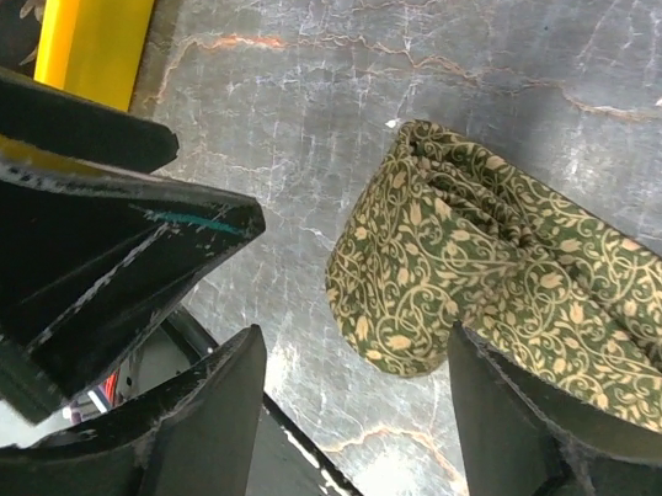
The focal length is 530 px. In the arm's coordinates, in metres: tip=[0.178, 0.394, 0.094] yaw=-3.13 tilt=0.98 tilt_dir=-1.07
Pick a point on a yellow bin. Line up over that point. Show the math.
Yellow bin: pixel (97, 11)
Spot straight below the gripper: (400, 327)
Gap right in the image ≈ -0.207 m
Gap up in the image ≈ 0.156 m
Image right, in the arm's axes = (cos(yaw), sin(yaw)) = (cos(-3.13), sin(-3.13)) = (-1.000, -0.012)
Image up, in the arm's axes = (-sin(yaw), cos(yaw)) = (0.012, -1.000)
Move = gap right * image right + gap up * image up = -0.207 * (-1.000, -0.012) + 0.156 * (0.012, -1.000) = (0.209, -0.154) m
Goal = tip + move = (0.178, 0.394) + (0.209, -0.154) = (0.387, 0.240) m
Distance to move = sqrt(0.209^2 + (-0.154)^2) = 0.260 m
Lined up to begin with (within 0.02 m)? 0.260 >= 0.02, so no
